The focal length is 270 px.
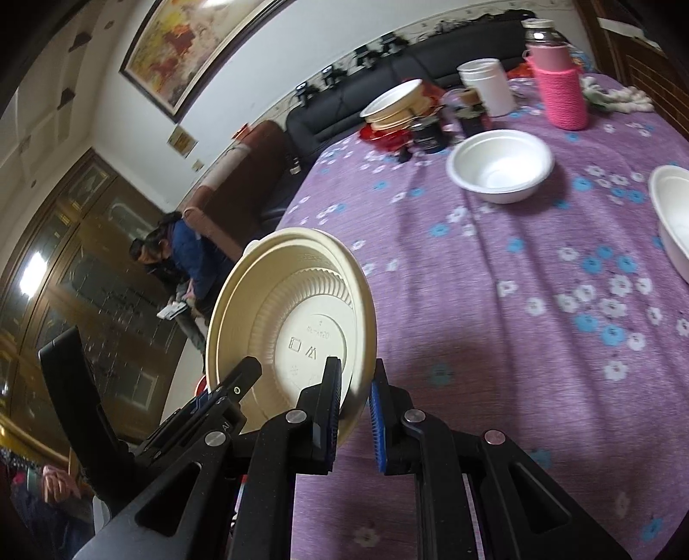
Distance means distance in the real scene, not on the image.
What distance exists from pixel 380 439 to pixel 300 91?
1.83m

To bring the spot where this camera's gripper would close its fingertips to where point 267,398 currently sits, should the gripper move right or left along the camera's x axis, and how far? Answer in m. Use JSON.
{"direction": "left", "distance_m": 0.062}

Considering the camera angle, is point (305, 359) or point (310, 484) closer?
point (305, 359)

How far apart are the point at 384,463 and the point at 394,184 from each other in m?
0.42

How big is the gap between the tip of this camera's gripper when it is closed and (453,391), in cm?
11.4

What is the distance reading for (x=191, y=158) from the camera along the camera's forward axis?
196.1 cm

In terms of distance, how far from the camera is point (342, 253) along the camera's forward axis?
123 mm

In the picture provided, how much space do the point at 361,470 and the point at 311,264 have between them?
0.18 m

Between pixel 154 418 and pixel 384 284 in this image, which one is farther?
pixel 154 418

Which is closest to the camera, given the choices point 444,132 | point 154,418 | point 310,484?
point 310,484

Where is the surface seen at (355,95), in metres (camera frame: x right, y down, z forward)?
(0.020, -1.094, 1.147)

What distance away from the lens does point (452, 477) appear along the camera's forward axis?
0.05 meters

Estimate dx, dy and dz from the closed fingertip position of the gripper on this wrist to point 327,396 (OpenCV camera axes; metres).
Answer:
(-0.009, -0.002, -0.042)

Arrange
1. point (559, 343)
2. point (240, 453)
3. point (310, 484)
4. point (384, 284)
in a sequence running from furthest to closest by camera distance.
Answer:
point (384, 284) > point (310, 484) > point (559, 343) > point (240, 453)

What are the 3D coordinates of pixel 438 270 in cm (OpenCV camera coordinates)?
(9.2, -2.8, 26.9)

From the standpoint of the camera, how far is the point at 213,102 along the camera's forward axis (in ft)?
4.74

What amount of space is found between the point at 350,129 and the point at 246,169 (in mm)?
652

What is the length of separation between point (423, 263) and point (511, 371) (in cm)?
15.1

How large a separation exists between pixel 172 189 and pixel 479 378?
3311 millimetres

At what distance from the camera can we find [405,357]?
24.0cm

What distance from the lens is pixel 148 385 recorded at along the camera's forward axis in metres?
2.19

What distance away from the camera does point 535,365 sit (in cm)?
16.4

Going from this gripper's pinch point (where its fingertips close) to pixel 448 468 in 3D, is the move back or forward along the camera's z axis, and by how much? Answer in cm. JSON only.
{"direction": "back", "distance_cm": 7.7}

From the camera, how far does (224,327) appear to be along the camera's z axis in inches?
7.16

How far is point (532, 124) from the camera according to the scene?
28.6cm

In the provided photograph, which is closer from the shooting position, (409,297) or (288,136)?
(409,297)

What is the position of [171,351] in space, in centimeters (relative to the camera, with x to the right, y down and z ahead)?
(-207.6, 63.7, 251.3)
